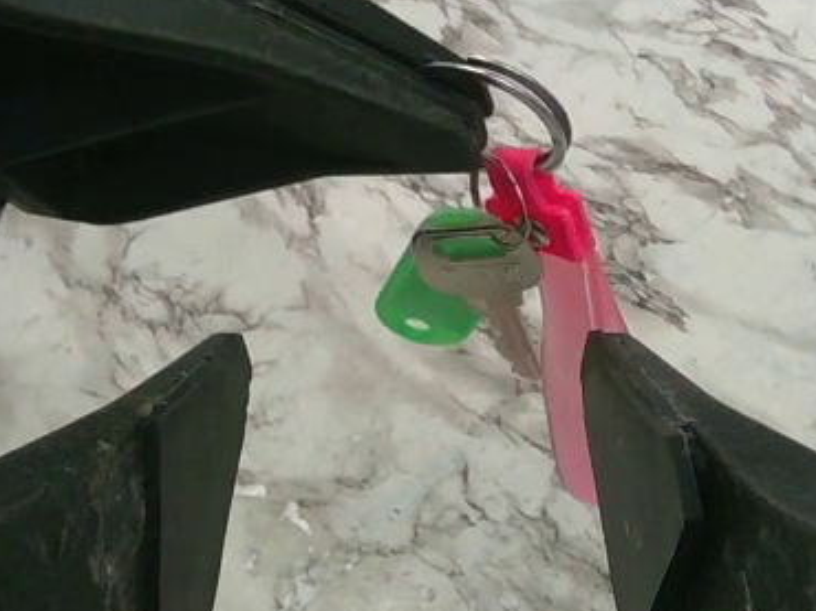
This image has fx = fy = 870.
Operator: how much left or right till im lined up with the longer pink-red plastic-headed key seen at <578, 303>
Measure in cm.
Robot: 3.1 right
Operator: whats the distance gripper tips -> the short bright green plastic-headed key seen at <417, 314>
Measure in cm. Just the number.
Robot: 2.5
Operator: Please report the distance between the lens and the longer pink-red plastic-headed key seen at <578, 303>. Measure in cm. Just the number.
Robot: 16.7
